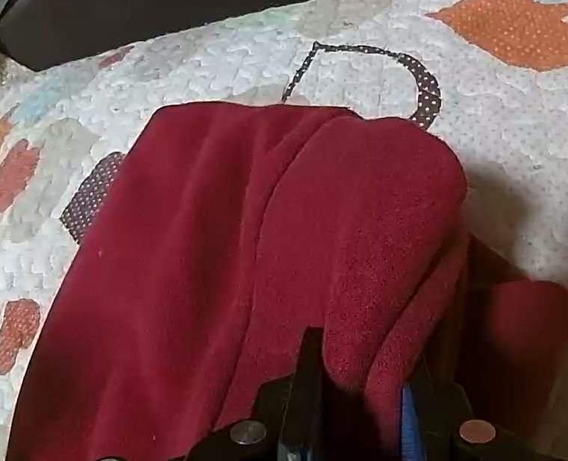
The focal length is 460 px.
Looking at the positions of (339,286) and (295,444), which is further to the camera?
(339,286)

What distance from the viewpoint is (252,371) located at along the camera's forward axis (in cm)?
12.2

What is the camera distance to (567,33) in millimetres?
222

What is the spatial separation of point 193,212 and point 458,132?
0.138m

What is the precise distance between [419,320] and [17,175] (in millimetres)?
434

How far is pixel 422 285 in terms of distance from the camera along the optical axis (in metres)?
0.106

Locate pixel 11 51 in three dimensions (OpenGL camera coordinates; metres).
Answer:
(-0.427, 0.265, -0.581)

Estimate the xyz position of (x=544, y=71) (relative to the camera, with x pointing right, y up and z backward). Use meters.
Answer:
(0.141, 0.089, -0.215)

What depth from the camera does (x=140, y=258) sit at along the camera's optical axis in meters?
0.176

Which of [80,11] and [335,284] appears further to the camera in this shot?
[80,11]

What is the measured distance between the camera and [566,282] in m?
0.157

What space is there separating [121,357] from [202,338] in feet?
0.128

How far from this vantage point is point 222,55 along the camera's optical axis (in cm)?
35.3

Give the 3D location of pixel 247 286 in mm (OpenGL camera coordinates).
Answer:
(-11, -17, -139)

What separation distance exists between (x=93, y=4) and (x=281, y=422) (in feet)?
1.740

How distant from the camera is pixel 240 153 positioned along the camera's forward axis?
173 mm

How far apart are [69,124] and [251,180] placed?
328 mm

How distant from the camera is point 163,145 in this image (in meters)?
0.210

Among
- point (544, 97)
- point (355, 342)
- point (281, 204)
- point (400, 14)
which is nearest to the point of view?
point (355, 342)

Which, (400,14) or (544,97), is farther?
(400,14)

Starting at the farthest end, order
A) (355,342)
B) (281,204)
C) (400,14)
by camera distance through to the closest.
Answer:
(400,14) > (281,204) > (355,342)

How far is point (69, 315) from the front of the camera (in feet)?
0.607

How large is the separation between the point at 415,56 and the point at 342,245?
0.633ft
